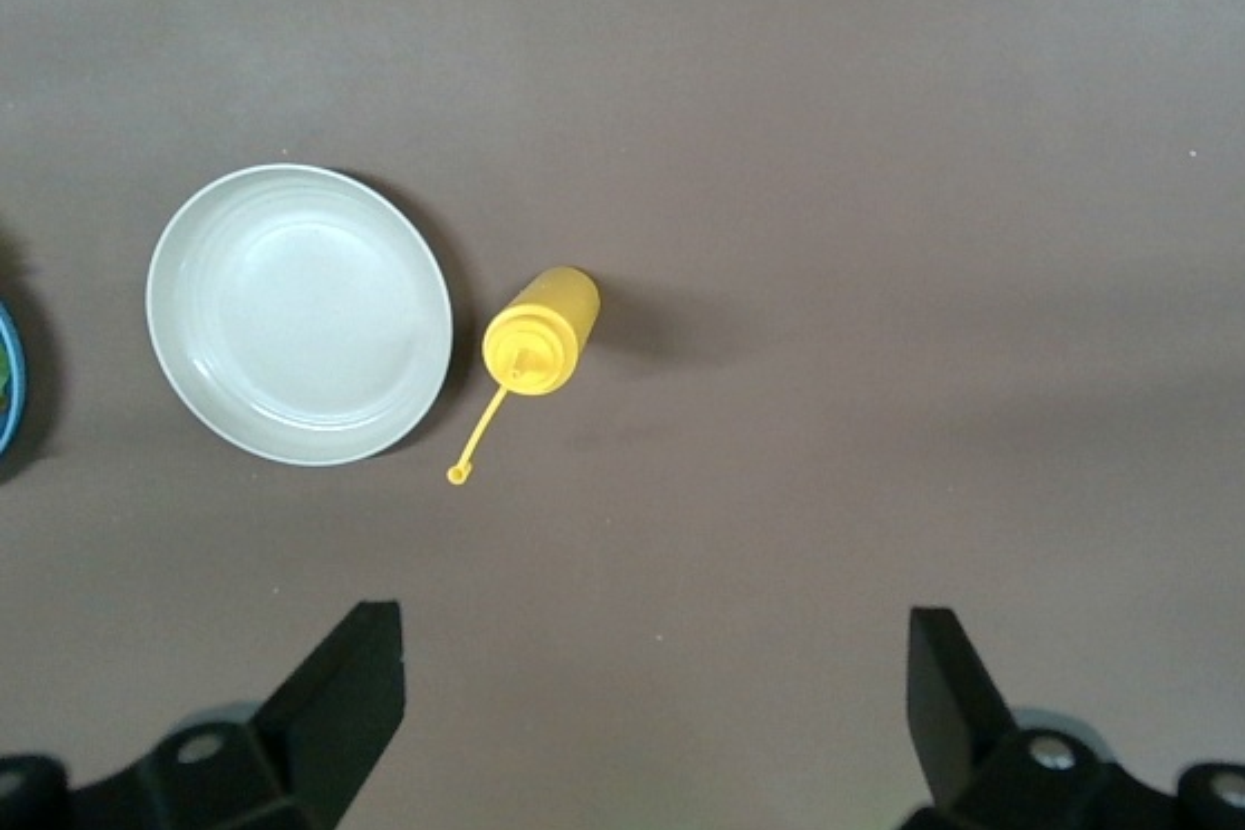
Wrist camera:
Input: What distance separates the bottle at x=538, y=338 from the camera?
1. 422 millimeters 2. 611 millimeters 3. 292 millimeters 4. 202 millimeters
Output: 1
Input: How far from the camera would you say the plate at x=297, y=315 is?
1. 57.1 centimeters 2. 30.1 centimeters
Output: 1
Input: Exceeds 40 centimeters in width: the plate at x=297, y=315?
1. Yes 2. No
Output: 2
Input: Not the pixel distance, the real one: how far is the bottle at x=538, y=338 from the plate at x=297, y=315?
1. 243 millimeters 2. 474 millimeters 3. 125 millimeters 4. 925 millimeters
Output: 1
